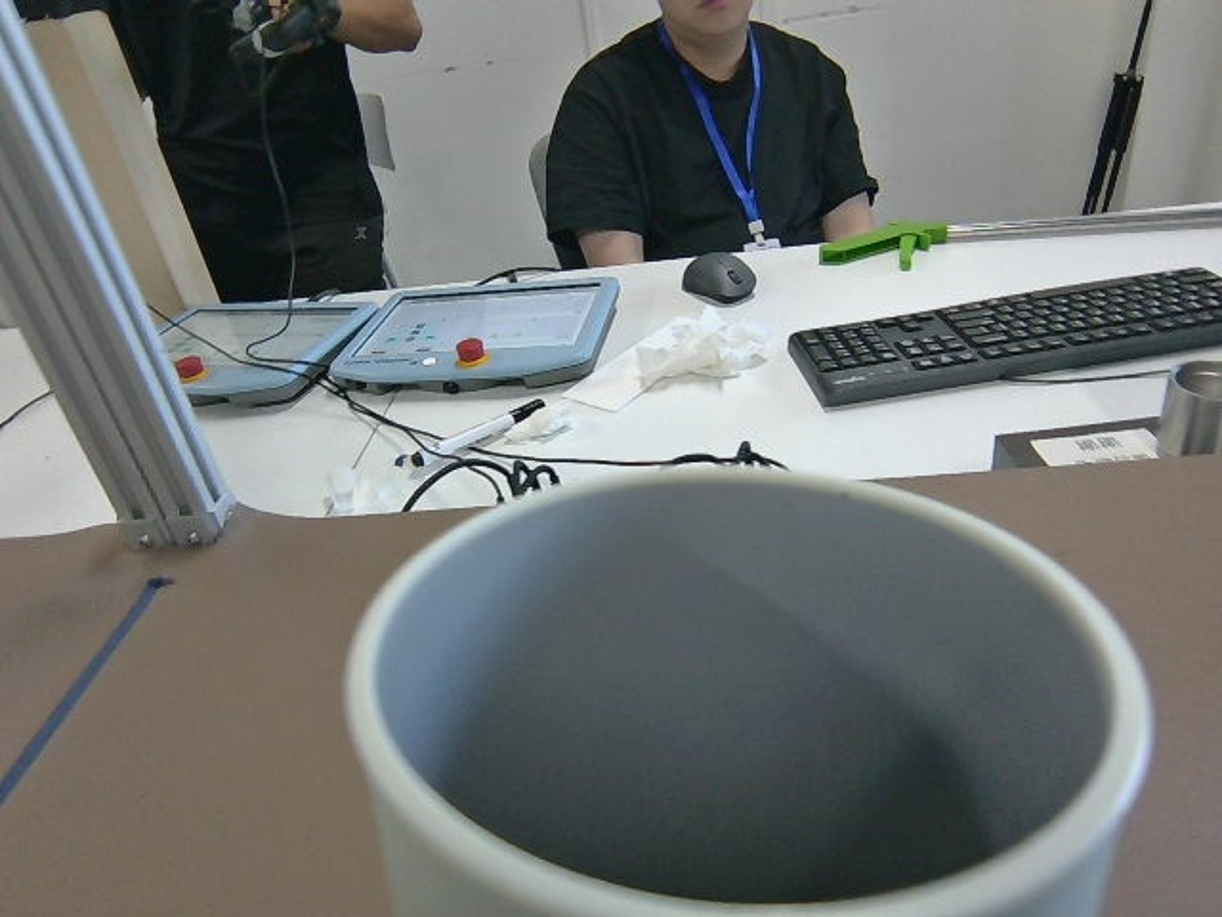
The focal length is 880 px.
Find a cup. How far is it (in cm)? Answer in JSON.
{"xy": [764, 709], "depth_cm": 14.7}
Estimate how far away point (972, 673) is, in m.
0.123
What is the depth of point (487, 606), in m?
0.126
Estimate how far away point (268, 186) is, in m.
1.448
